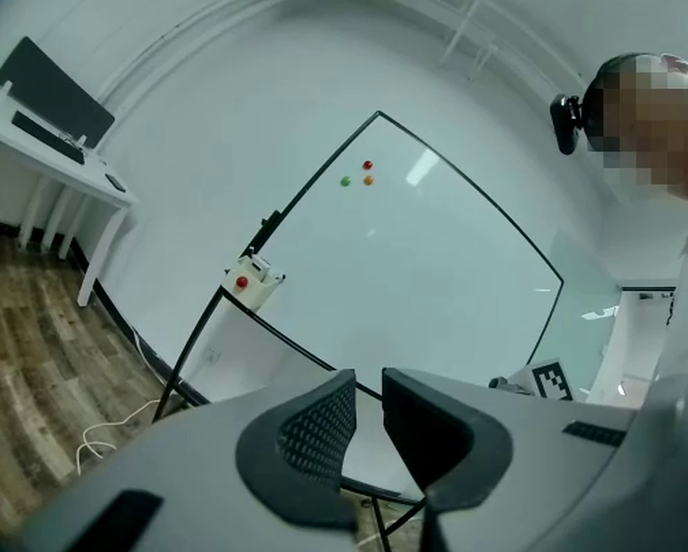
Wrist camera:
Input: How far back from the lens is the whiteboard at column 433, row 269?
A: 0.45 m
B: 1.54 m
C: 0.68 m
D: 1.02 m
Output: C
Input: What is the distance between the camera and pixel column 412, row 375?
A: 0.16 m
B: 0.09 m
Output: B
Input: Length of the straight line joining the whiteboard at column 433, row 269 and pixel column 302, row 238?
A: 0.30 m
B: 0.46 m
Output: B
